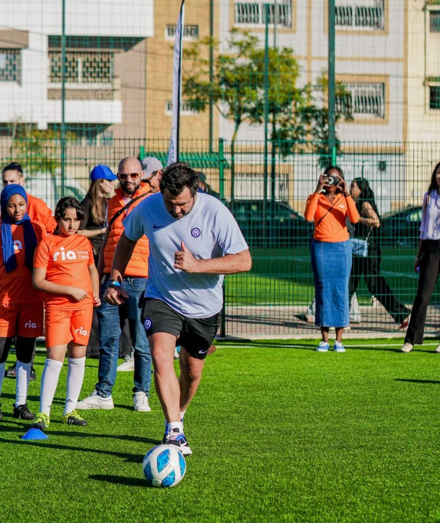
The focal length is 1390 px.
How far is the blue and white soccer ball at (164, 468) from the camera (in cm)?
790.9
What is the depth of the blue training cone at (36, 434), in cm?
1013.1
